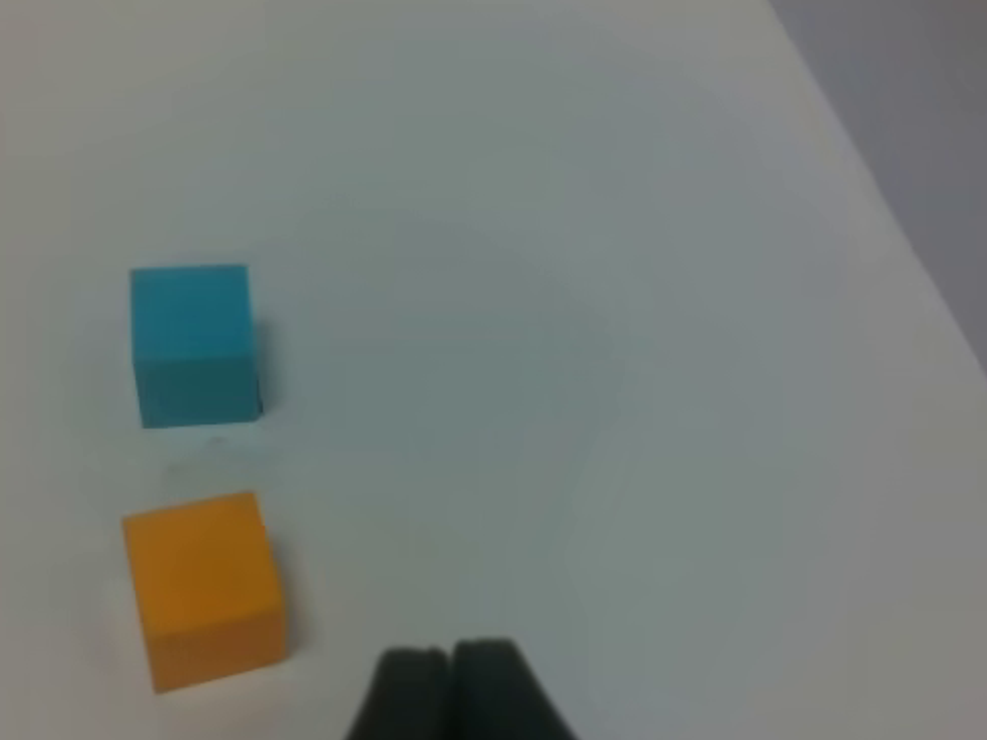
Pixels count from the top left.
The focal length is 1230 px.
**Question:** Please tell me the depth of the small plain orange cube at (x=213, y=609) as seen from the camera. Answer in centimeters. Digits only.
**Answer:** 35.1

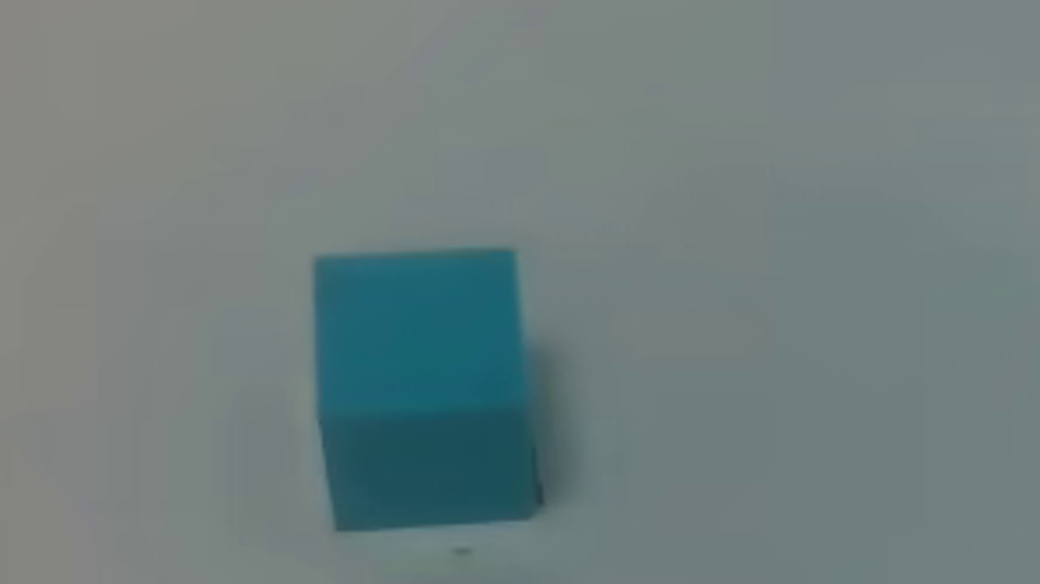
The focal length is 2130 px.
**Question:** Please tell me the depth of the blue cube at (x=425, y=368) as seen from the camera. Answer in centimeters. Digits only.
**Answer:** 41.5

